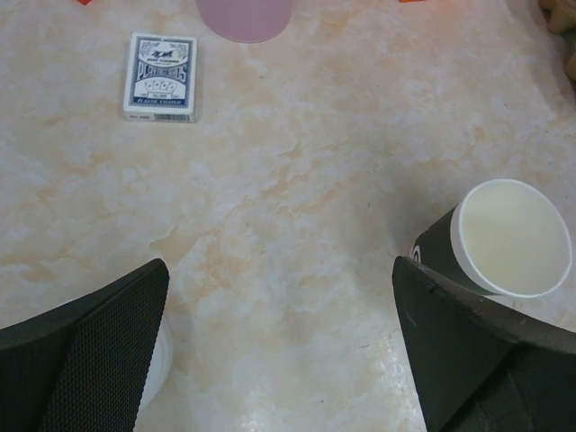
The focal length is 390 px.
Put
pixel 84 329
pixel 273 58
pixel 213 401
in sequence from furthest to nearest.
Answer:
pixel 273 58 > pixel 213 401 > pixel 84 329

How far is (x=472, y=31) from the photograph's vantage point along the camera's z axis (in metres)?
0.484

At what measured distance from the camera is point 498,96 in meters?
0.459

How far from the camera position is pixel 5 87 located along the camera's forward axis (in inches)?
14.40

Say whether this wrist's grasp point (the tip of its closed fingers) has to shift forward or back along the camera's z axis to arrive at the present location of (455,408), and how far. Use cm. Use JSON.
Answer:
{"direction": "back", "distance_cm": 5.2}

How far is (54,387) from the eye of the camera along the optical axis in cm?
7.3

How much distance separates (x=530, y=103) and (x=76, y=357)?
0.532 metres

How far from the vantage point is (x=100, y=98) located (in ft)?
1.240

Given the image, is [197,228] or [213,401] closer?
[213,401]

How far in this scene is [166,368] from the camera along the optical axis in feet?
0.968

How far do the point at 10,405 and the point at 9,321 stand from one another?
31.1 cm

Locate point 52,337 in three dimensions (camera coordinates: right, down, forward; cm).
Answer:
(-4.6, 2.4, 7.4)

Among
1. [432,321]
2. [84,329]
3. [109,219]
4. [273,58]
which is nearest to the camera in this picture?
[84,329]

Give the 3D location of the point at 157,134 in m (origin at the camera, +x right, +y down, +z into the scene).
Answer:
(-0.127, -0.079, 0.376)

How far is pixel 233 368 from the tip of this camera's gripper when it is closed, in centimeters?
21.1

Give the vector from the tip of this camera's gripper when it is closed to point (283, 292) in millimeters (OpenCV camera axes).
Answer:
(-1, 50, 201)

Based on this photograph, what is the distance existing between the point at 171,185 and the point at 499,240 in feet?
0.948

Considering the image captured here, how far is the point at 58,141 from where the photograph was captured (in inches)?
14.11

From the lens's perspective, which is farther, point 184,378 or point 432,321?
point 184,378

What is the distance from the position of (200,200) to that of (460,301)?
29.6 cm

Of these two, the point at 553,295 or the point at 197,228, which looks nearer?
the point at 197,228

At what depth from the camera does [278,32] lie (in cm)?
43.2

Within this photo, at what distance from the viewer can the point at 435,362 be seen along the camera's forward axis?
10.9cm

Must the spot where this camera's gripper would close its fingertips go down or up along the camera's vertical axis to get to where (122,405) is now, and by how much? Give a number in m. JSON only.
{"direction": "down", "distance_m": 0.032}

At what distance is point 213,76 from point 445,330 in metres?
0.372

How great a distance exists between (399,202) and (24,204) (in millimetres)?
351

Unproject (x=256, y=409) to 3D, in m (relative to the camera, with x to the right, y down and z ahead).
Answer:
(-0.026, 0.160, 0.318)
